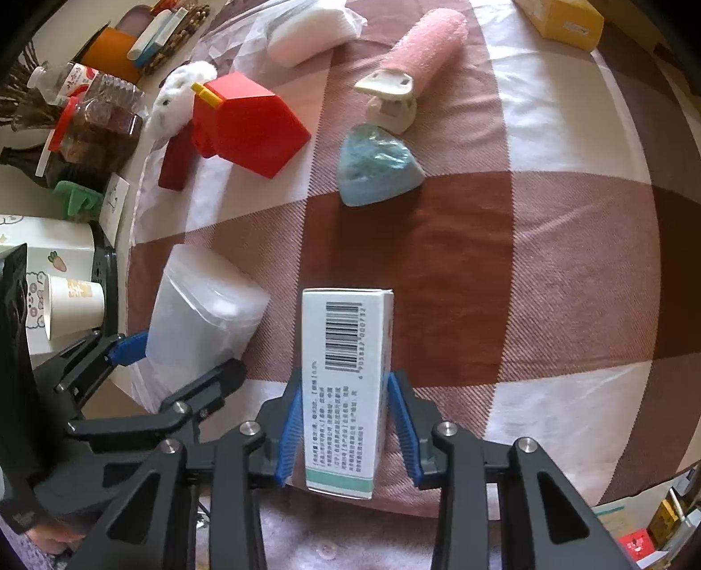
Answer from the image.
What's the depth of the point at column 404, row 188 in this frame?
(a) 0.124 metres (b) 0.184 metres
a
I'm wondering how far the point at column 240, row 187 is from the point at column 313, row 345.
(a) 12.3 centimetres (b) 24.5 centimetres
a
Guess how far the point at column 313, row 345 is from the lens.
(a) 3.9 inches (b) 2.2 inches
a
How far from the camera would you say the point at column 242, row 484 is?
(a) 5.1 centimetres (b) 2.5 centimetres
a
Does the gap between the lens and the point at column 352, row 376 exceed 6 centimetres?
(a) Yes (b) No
a
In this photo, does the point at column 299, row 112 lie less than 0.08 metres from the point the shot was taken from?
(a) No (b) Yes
a
